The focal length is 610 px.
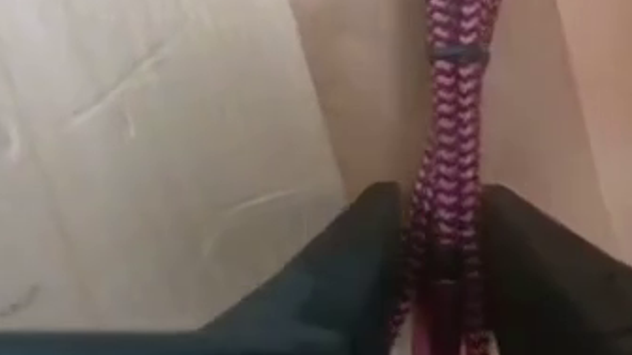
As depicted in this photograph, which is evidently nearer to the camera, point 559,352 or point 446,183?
point 559,352

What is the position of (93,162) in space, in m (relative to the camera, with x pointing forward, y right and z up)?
(0.100, -0.035, 0.003)

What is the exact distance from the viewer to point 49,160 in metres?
0.100

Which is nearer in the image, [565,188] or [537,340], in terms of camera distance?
[537,340]

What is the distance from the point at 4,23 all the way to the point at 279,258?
0.056 m

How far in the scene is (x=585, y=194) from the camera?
0.109 meters

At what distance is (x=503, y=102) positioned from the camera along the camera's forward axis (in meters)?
0.105

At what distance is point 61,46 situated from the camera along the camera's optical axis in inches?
3.83

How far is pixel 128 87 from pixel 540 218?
67 millimetres

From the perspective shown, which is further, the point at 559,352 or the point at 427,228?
the point at 427,228

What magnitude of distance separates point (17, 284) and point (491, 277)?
0.244 ft

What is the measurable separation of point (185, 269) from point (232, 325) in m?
0.043

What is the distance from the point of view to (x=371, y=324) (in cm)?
7.7

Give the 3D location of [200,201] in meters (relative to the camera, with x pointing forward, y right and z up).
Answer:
(0.103, -0.019, -0.004)

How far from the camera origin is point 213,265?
0.105 meters

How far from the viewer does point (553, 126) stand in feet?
0.349

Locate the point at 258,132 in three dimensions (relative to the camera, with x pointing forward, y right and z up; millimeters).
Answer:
(102, -9, 8)

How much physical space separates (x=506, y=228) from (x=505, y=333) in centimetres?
1.6

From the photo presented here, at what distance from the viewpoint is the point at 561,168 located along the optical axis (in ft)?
0.353

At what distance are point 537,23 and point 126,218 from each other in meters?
0.077

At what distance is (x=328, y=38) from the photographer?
0.330ft
